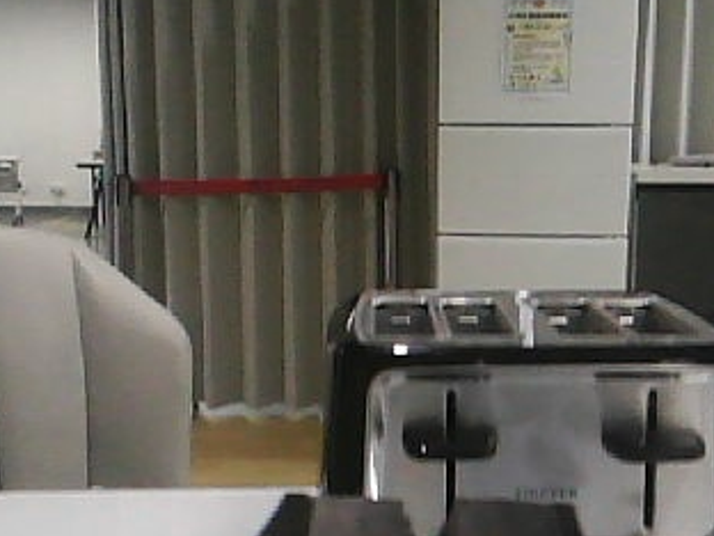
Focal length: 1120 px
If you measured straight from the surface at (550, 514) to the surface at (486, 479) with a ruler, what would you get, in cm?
Close to 53.8 centimetres.
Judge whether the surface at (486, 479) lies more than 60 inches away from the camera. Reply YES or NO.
NO.
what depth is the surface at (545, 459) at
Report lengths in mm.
I'd estimate 636 millimetres.
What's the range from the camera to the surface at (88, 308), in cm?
Roughly 162.7 centimetres from the viewpoint.
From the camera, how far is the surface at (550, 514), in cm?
Roughly 11.3 centimetres.
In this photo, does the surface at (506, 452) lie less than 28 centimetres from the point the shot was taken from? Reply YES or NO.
NO.
